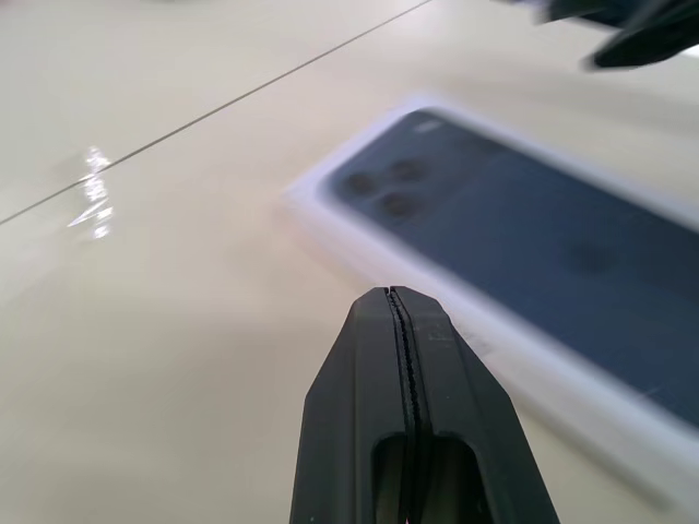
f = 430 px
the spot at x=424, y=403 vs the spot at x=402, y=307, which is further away spot at x=402, y=307
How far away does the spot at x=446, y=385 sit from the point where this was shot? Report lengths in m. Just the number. 0.063
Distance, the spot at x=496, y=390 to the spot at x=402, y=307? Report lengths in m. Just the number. 0.023
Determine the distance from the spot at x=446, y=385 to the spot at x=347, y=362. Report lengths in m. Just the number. 0.016
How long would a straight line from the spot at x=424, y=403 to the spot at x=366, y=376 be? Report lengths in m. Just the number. 0.009
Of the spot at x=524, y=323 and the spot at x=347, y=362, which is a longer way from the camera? spot at x=524, y=323
